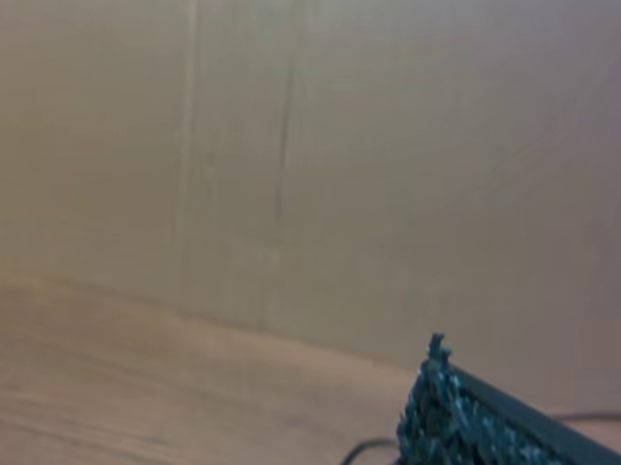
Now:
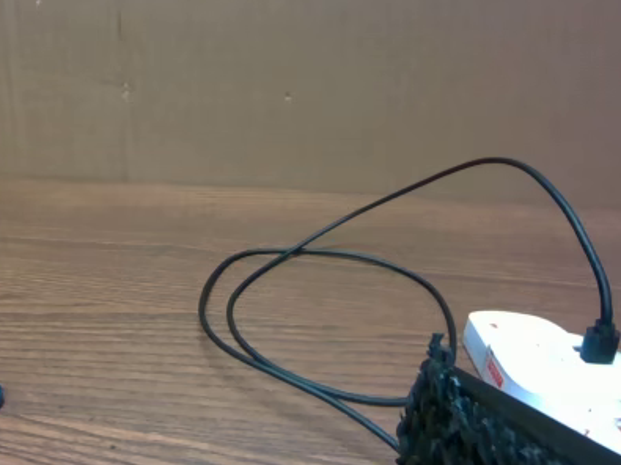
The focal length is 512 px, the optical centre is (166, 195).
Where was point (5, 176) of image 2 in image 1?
[155, 306]
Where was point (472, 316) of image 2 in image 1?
out of view
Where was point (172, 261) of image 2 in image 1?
[305, 436]
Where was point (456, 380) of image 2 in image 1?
on the gripper
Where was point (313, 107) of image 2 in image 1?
[458, 299]
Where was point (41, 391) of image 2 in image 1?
out of view
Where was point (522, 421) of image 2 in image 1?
on the gripper
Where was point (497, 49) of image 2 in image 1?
out of view
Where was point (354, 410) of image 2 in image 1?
out of view
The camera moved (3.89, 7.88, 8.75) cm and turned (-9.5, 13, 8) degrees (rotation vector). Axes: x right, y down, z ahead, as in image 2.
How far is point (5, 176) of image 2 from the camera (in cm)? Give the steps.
Match in image 1: (155, 306)
Lens distortion: small
With the camera's turn undone = (155, 306) rotated by (9.5, -13, -8) degrees = (48, 230)
Disparity in y = 230 - 176 = 54 px
Pixels from centre = 230 - 195 = 35 px
Depth = (focal length · move down - pixels from centre · move ahead) / disparity = (512 · 7.88 - 35 · 8.75) / 54 = (4034.56 - 306.25) / 54 = 3728.31 / 54 = 69.0 cm
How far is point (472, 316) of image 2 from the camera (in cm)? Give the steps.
Match in image 1: out of view, so can't triangulate
Depth ≈ 36.4 cm
